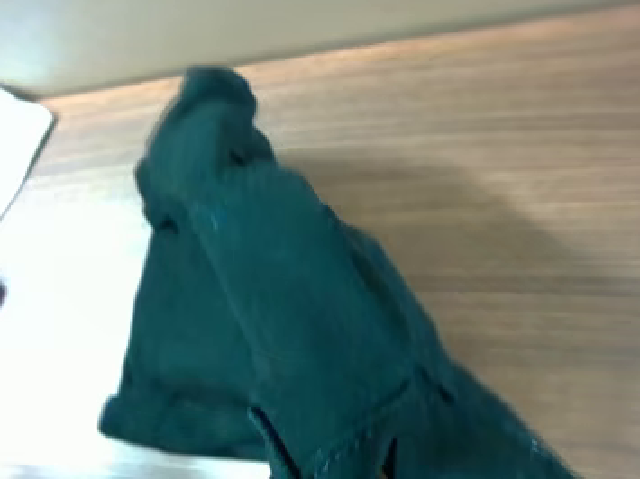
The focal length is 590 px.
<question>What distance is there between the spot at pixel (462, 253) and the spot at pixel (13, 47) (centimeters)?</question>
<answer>47.8</answer>
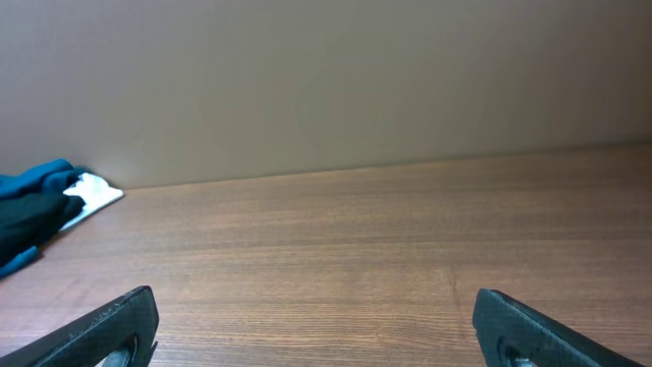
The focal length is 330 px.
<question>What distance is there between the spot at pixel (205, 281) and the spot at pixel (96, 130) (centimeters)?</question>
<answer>45.5</answer>
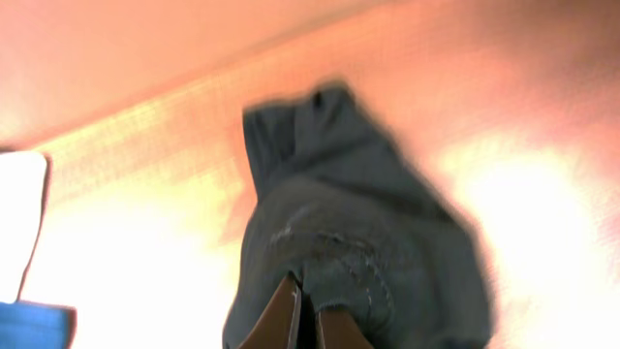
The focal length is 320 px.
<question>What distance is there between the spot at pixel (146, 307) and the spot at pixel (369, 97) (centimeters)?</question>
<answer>36.8</answer>
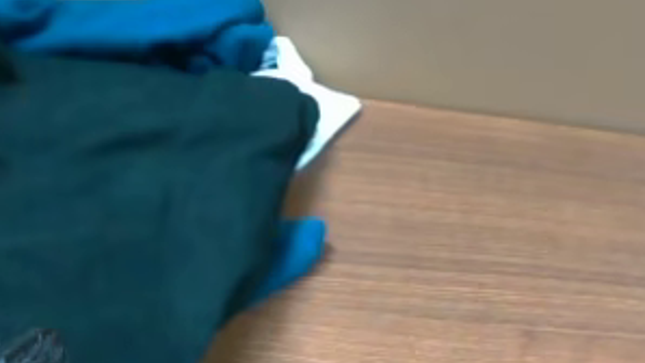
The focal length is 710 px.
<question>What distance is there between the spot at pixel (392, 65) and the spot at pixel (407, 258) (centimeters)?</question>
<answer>23.4</answer>
